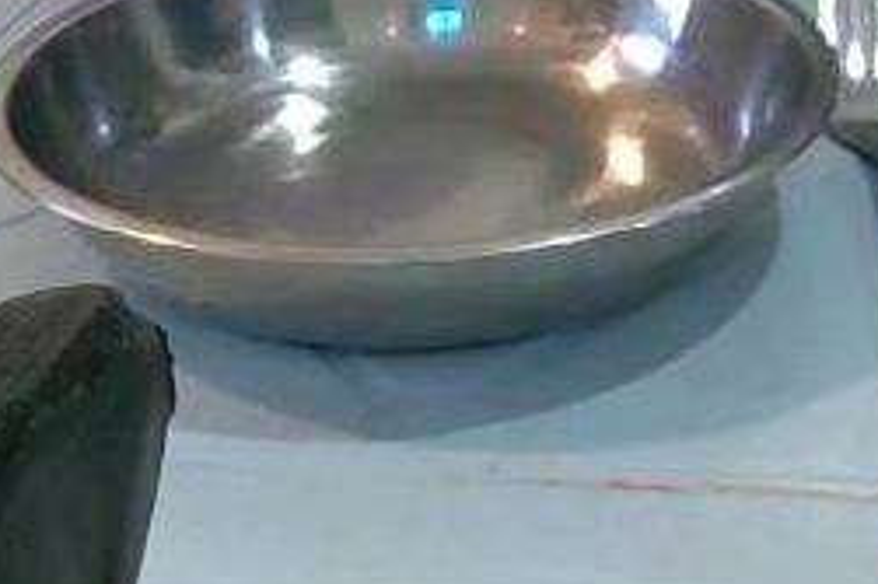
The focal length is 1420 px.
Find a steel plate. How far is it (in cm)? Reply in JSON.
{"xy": [411, 120], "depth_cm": 30.9}
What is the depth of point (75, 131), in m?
0.279
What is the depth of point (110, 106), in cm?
28.9
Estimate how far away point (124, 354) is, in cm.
9.3
